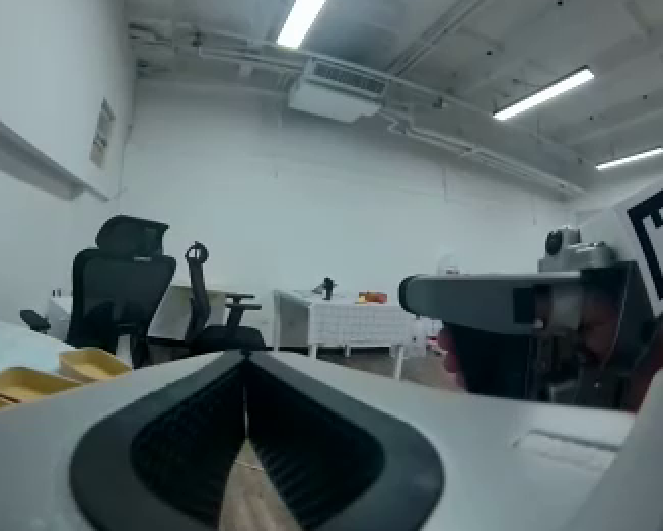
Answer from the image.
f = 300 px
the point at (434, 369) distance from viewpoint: 387 centimetres.
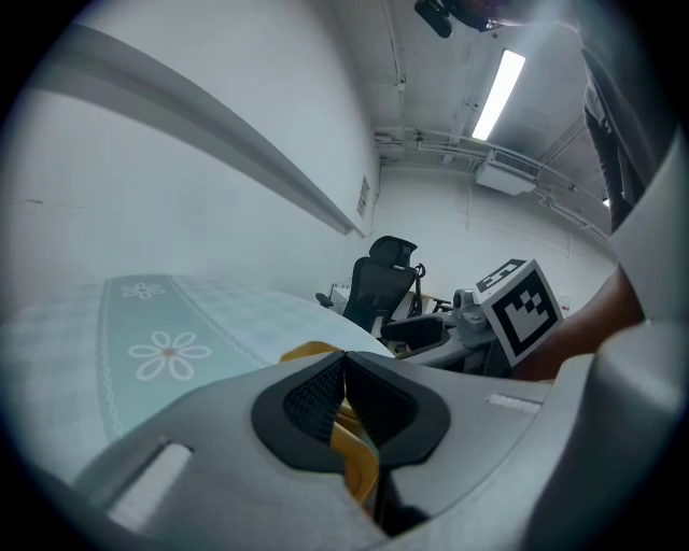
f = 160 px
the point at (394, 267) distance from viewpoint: 100 centimetres.
